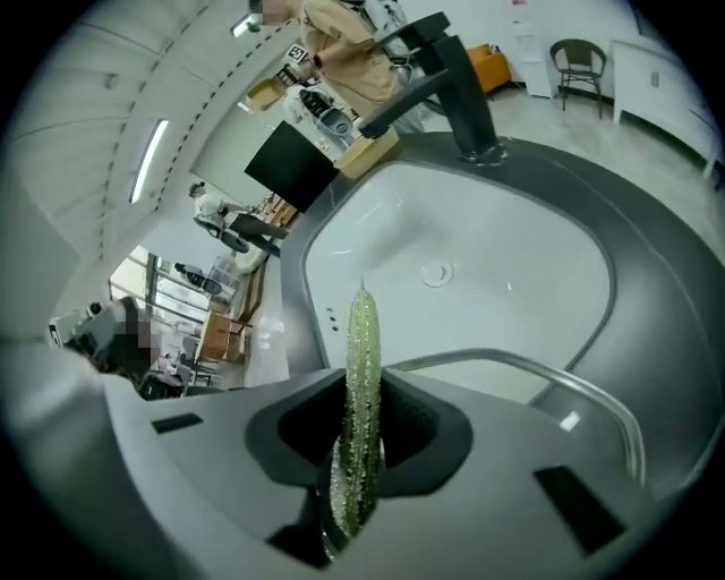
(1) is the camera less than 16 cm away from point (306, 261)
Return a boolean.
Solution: False
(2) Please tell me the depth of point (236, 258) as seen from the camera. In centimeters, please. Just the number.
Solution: 348.8
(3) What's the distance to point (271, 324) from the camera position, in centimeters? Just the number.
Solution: 219.5
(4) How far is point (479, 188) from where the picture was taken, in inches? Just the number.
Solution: 6.8
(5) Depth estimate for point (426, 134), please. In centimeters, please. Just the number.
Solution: 27.3
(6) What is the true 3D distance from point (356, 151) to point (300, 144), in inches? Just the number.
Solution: 25.5
